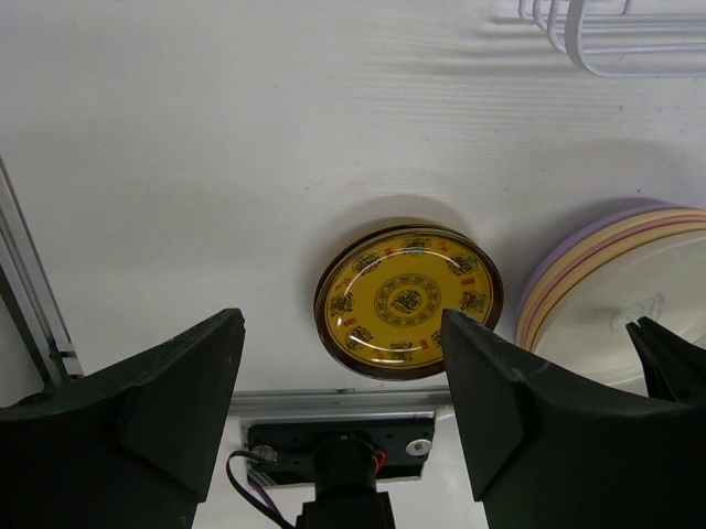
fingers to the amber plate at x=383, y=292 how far About 0.200 metres.
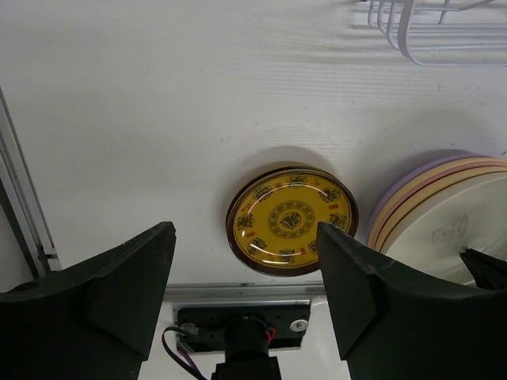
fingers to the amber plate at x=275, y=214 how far About 0.209 metres.
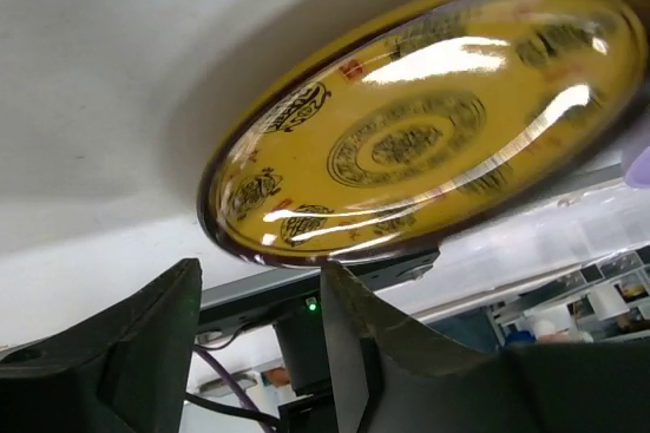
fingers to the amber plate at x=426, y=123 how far About 0.069 metres.
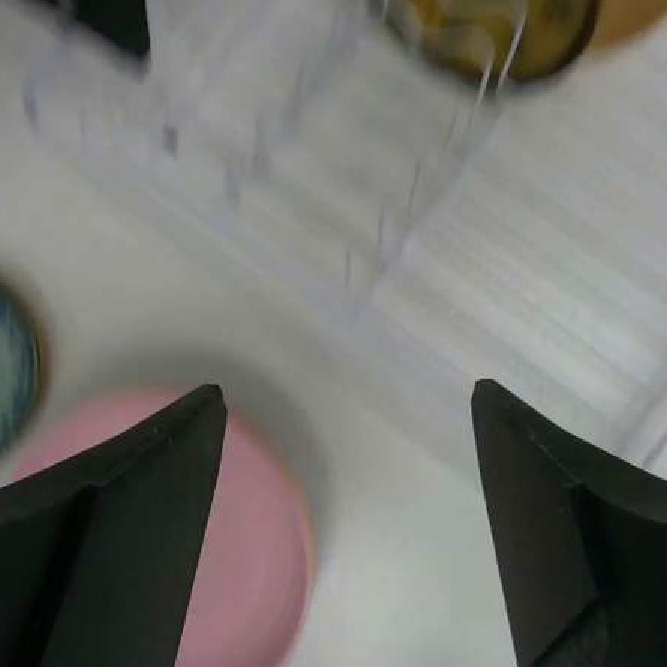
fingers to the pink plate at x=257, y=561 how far About 0.257 metres.
